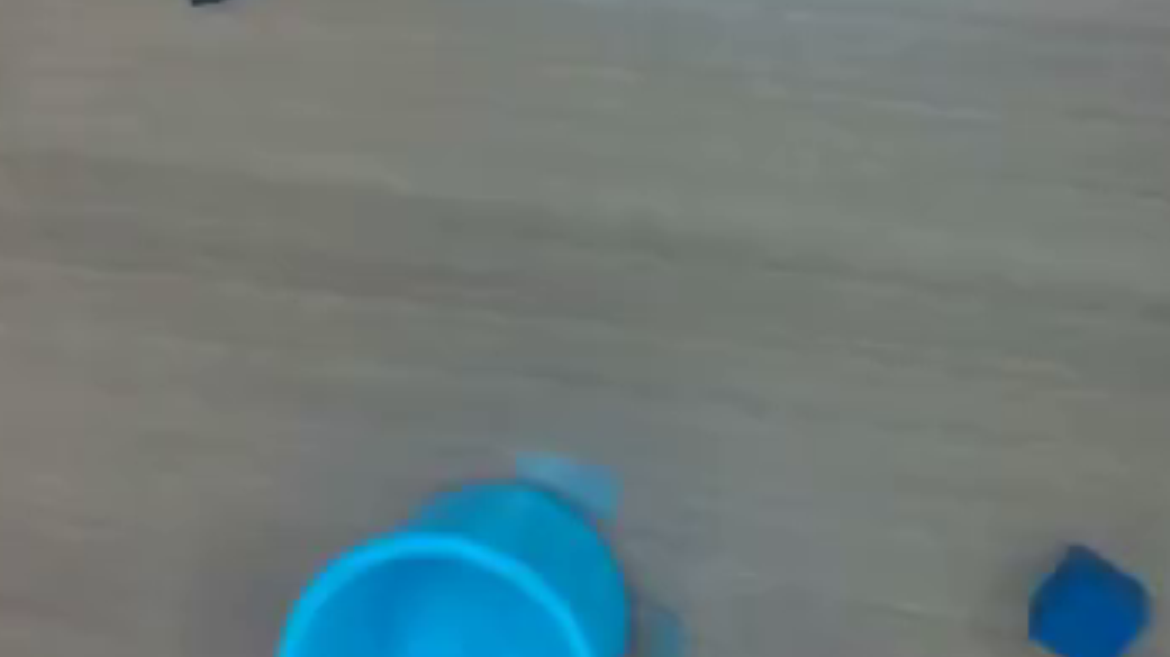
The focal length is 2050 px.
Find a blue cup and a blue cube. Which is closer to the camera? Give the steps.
Blue cup: at (450, 655), depth ≈ 67.6 cm
Blue cube: at (1087, 604), depth ≈ 60.9 cm
Comparison: 60.9 < 67.6
Answer: blue cube
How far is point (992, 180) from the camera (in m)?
0.613
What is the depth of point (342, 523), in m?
0.680
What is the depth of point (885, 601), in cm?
64.9
